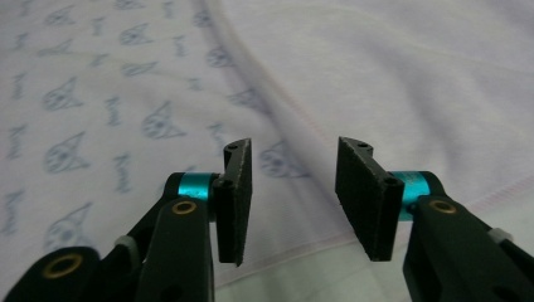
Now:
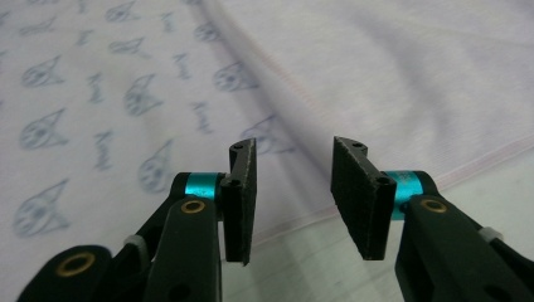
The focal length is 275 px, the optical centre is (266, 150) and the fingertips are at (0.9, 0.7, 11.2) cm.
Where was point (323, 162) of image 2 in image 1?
[330, 192]
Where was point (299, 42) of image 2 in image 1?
[309, 69]
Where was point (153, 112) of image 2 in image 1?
[169, 137]
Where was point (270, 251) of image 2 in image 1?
[281, 277]
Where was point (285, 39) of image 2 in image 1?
[296, 66]
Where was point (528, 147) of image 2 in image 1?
out of view
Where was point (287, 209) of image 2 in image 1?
[298, 236]
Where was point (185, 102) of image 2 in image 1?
[200, 128]
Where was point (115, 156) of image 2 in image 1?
[134, 179]
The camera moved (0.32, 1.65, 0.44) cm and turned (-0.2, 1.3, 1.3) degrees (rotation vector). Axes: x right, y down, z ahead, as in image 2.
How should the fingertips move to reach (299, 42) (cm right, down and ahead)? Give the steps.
In image 1: (309, 69)
Lens distortion: small
Corrected for the turn = (309, 69) rotated by (0.2, -1.3, -1.3) degrees = (301, 67)
Parallax in y = 67 - 42 = 25 px
Pixels from centre = 67 - 150 = -83 px
Depth = (focal length · move down - pixels from centre · move ahead) / parallax = (275 · 1.65 - (-83) · 0.44) / 25 = (453.75 - (-36.52)) / 25 = 490.27 / 25 = 19.6 cm
Right of the camera = (x - centre x) · depth / focal length = (299 - 266) · 19.6 / 275 = 2.4 cm
Down from the camera = (y - centre y) · depth / focal length = (42 - 150) · 19.6 / 275 = -7.7 cm
Offset = (right, down, depth) - fingertips = (2.4, -7.7, 19.6) - (0.9, 0.7, 11.2) = (1.5, -8.4, 8.4) cm
Would closing now pinch that exact spot? no
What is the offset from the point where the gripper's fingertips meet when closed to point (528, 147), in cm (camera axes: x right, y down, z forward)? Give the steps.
In image 1: out of view, so can't triangulate
Estimated depth ≈ 14.9 cm
Right of the camera = (x - centre x) · depth / focal length = (528 - 266) · 14.9 / 275 = 14.2 cm
Down from the camera = (y - centre y) · depth / focal length = (147 - 150) · 14.9 / 275 = -0.2 cm
Offset = (right, down, depth) - fingertips = (14.2, -0.2, 14.9) - (0.9, 0.7, 11.2) = (13.3, -0.9, 3.7) cm
Would closing now pinch that exact spot? no
